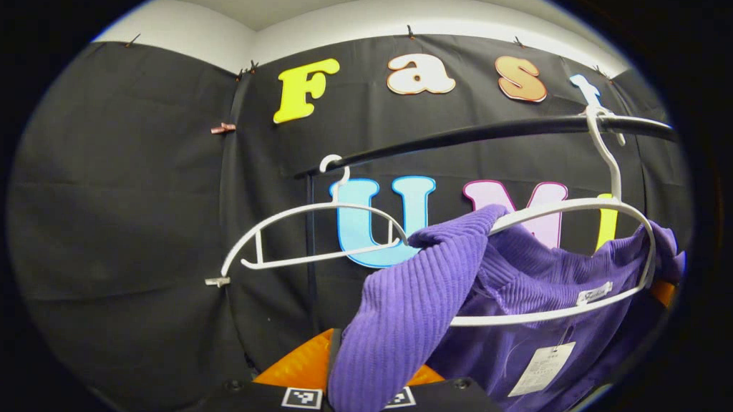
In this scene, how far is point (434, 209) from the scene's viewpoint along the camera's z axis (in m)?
0.625

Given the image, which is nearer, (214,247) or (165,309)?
(165,309)

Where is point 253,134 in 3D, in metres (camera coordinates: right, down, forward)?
(-0.469, -0.357, 0.842)

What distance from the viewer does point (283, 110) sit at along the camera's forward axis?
0.803 m

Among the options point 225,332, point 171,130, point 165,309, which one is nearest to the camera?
point 165,309

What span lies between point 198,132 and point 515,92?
1.236 metres

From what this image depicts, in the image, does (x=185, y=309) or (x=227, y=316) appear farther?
(x=227, y=316)

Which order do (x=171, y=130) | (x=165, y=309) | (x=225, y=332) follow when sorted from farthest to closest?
(x=225, y=332) > (x=171, y=130) > (x=165, y=309)

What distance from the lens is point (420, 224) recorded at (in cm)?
62.9

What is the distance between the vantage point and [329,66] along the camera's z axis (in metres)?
0.779

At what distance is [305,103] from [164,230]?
0.750 metres

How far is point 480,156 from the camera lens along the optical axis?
23.91 inches

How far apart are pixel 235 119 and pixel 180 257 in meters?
0.743

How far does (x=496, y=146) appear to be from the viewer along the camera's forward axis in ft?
1.955

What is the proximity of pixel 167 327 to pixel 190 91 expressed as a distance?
1.106 m

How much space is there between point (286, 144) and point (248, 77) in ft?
2.055

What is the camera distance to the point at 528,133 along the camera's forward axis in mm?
160

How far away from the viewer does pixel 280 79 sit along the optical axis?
2.752ft

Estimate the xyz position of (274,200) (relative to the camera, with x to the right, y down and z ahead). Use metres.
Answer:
(-0.336, -0.026, 0.791)

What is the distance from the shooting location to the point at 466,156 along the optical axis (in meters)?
0.619

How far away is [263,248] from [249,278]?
6.46 inches

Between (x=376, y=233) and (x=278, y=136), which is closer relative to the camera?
(x=376, y=233)

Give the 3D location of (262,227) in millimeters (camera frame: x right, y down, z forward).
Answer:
(-143, 31, 291)
